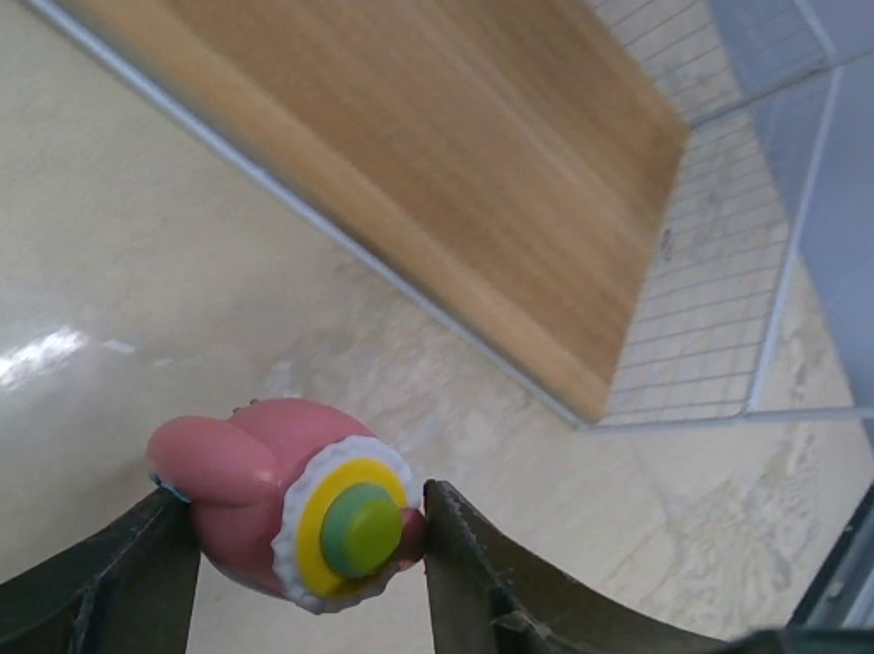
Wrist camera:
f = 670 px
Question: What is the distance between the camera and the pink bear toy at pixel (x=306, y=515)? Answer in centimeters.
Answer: Around 11.4cm.

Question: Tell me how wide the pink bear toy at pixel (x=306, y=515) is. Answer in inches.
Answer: Around 1.5in.

